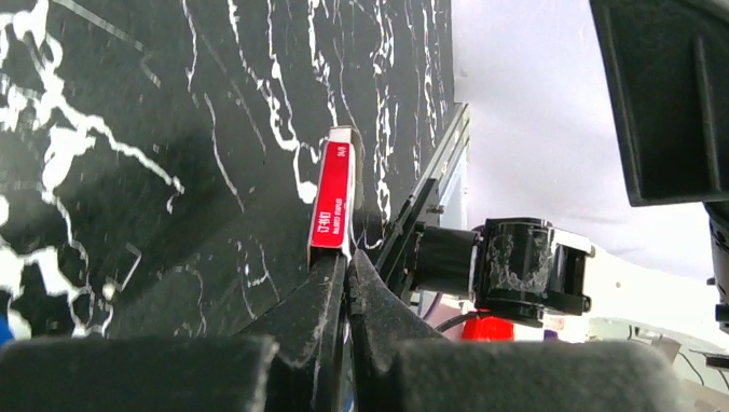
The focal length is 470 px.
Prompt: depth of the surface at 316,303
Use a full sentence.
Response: The surface at 316,303 appears at a camera distance of 3.8 inches.

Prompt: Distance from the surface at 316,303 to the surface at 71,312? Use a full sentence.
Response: The surface at 71,312 and the surface at 316,303 are 3.3 inches apart.

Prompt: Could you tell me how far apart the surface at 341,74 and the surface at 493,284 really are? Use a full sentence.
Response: Taking depth into account, the surface at 341,74 and the surface at 493,284 are 8.7 inches apart.

